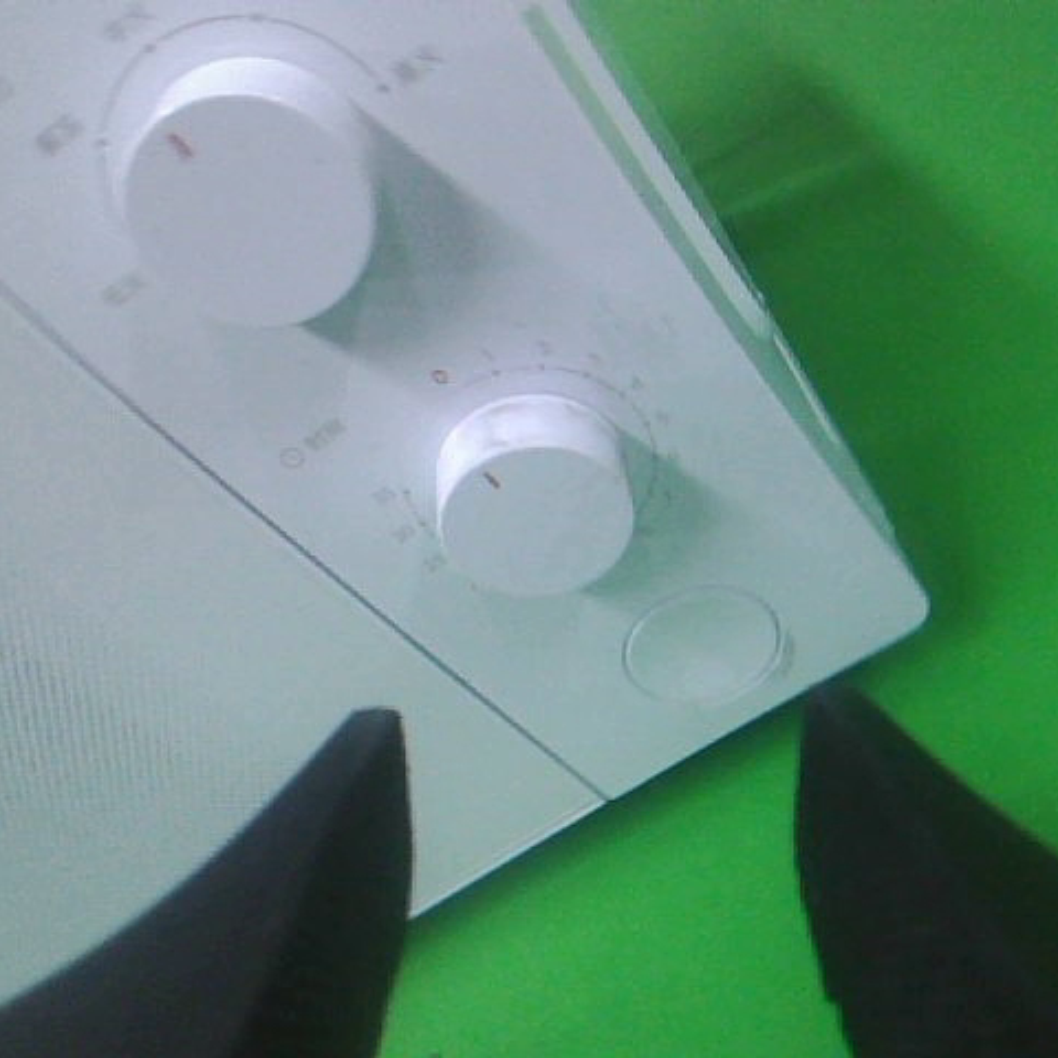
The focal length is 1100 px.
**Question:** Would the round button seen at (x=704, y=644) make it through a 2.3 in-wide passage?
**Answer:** Yes

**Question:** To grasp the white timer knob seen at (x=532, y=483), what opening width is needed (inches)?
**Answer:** About 1.4 in, judging by the image.

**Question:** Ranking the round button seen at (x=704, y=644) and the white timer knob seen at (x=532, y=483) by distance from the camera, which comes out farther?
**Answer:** The round button is further away.

